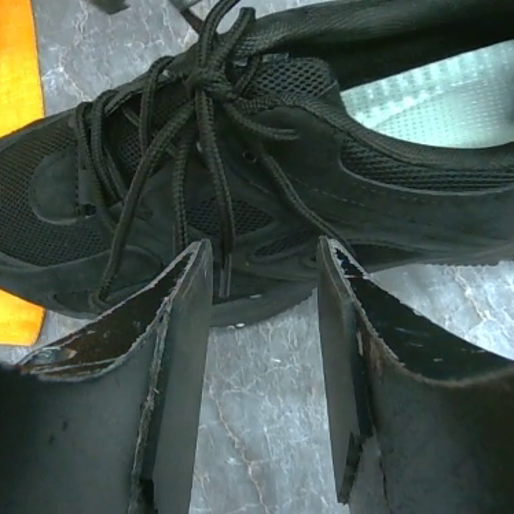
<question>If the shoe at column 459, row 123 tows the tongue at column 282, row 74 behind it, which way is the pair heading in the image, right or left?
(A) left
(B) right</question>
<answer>B</answer>
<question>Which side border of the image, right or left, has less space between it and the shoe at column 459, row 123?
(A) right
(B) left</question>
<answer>A</answer>
